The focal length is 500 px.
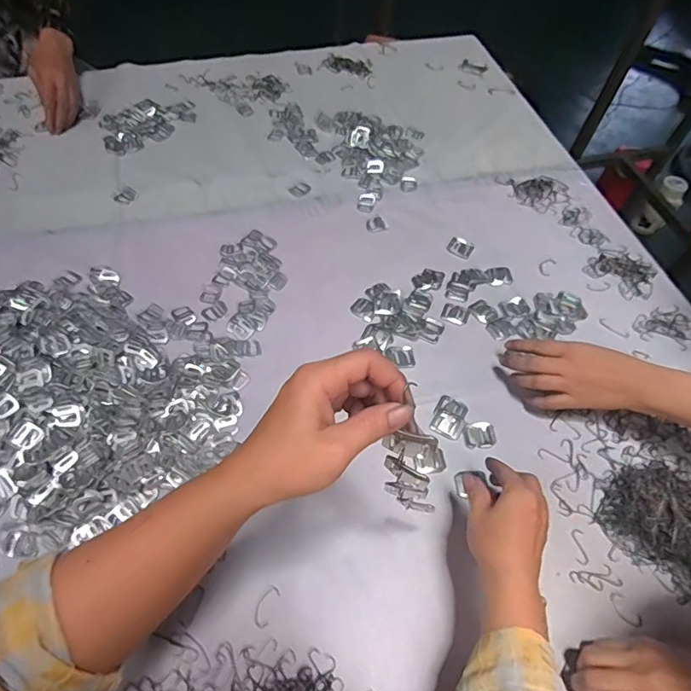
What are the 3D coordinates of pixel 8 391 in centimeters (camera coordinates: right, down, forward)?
(-36.2, 4.9, 51.1)

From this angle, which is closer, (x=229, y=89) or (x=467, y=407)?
(x=467, y=407)

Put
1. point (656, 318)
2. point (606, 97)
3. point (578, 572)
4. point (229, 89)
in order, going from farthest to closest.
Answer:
point (606, 97) > point (229, 89) > point (656, 318) > point (578, 572)

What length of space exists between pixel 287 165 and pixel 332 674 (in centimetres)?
73.0

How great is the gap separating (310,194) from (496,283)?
1.044ft

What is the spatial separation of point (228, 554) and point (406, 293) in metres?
0.411

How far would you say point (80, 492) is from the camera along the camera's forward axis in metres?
0.476

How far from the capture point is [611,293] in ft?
2.447

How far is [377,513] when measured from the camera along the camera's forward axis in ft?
1.718

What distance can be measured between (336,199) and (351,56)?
43.3 cm

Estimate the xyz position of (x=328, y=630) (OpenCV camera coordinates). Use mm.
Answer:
(-16, 271, 456)

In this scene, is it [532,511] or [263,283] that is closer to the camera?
[532,511]

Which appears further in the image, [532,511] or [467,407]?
[467,407]

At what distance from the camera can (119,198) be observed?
0.769 m

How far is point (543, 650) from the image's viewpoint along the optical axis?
356 mm

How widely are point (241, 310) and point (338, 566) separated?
0.347m

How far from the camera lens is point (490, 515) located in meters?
0.432

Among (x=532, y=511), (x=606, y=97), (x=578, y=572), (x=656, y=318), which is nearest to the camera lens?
(x=532, y=511)

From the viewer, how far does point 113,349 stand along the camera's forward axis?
0.589 m

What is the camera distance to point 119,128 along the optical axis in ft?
2.821

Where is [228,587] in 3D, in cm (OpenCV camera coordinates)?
(-11.4, 23.6, 46.5)

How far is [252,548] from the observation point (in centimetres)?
48.5

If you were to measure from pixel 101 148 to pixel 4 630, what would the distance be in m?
0.782
